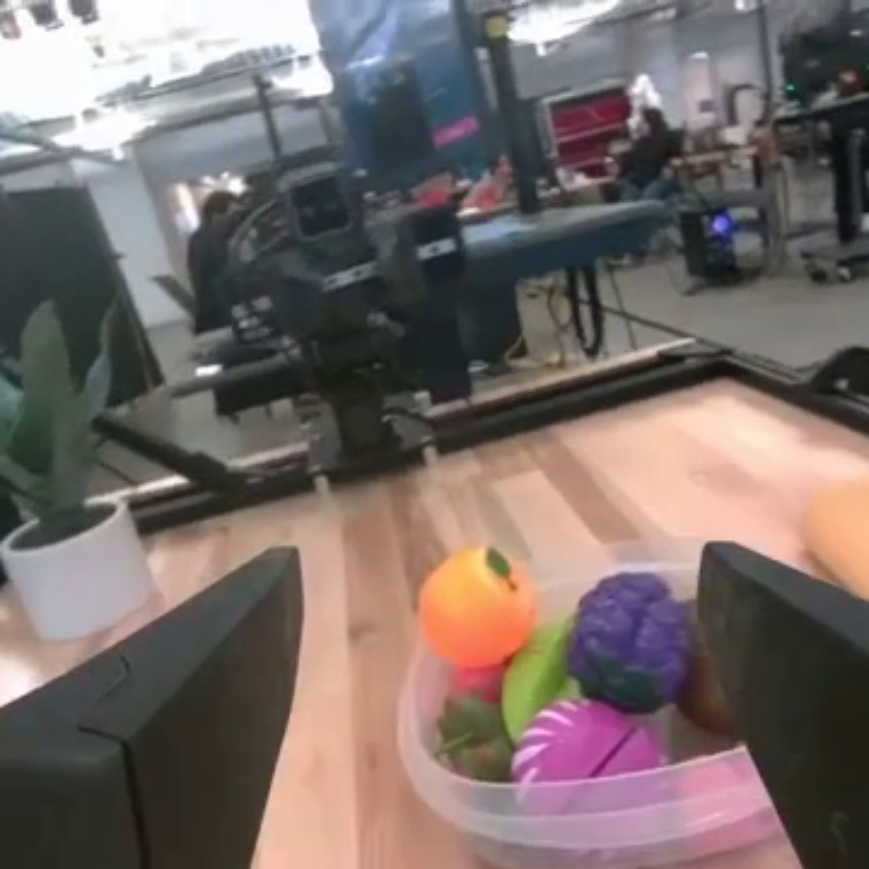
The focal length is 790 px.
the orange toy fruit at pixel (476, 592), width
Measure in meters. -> ~0.054 m
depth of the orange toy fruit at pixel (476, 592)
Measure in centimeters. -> ~34.9 cm
